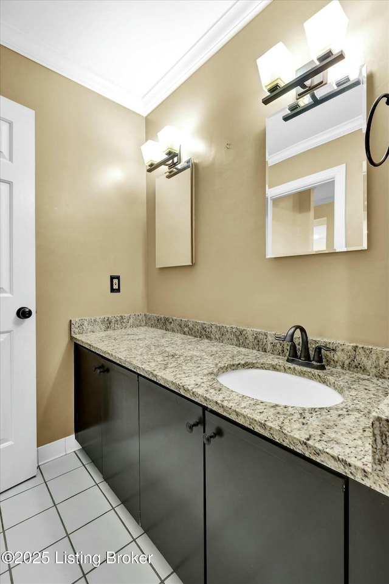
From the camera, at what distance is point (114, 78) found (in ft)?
6.06

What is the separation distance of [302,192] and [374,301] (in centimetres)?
53

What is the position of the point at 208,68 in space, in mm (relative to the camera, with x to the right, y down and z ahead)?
(85, -1329, 1625)

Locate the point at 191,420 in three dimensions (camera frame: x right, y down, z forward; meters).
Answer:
(-0.01, 0.41, 0.88)

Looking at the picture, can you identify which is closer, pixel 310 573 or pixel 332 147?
pixel 310 573

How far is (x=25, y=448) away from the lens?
1.52 meters

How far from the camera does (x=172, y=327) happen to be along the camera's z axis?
73.3 inches

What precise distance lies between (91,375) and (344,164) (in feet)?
5.24

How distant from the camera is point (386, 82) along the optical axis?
0.95 meters

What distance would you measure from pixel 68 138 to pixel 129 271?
0.95 meters

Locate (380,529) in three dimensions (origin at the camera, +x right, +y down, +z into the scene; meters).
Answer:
(0.33, 0.42, 0.48)

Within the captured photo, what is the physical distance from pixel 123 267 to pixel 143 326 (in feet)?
1.54

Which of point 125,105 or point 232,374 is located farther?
point 125,105

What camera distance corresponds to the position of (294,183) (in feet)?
3.89

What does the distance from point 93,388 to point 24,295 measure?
648 millimetres

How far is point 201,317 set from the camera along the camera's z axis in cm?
169

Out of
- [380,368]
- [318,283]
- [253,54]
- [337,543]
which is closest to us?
[337,543]

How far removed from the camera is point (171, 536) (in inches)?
38.7

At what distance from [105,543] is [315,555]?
39.5 inches

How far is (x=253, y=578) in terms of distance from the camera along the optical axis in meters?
0.70

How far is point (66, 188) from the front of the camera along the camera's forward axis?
1.75 meters

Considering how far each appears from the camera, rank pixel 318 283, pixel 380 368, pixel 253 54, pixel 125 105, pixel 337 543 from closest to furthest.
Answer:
pixel 337 543
pixel 380 368
pixel 318 283
pixel 253 54
pixel 125 105

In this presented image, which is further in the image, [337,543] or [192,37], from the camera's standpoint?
[192,37]
